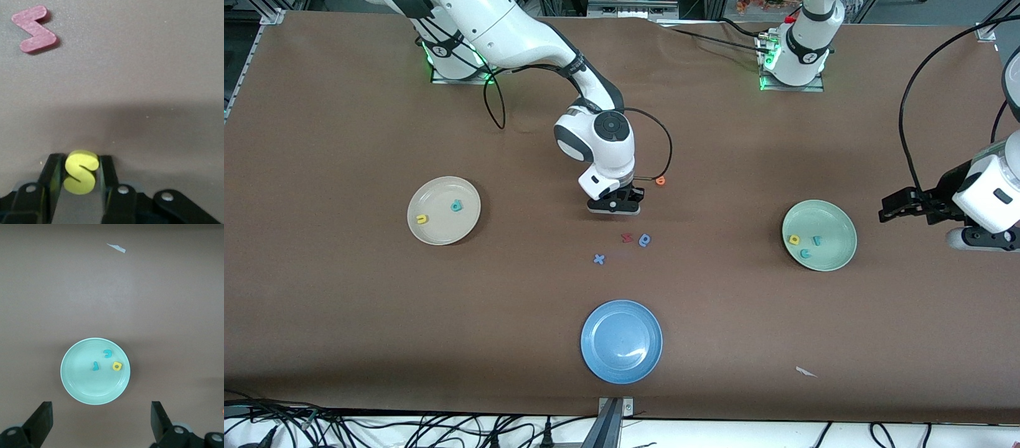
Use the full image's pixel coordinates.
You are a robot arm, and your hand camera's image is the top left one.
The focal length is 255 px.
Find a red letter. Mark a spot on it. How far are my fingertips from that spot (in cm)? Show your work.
Where the fingertips would meet: at (82, 170), depth ≈ 16.4 cm
Red letter: at (36, 29), depth ≈ 15.2 cm
Forward = object depth - fingertip depth = 15.2 - 16.4 = -1.2 cm
Right of the fingertips ≈ -2.6 cm
Down from the fingertips ≈ -8.8 cm
Distance = sqrt(forward^2 + right^2 + down^2) = sqrt((-1.2)^2 + (-2.6)^2 + (-8.8)^2) = 9.3 cm
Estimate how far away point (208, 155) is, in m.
0.156
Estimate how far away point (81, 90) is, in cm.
15.8
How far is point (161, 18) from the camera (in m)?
0.155
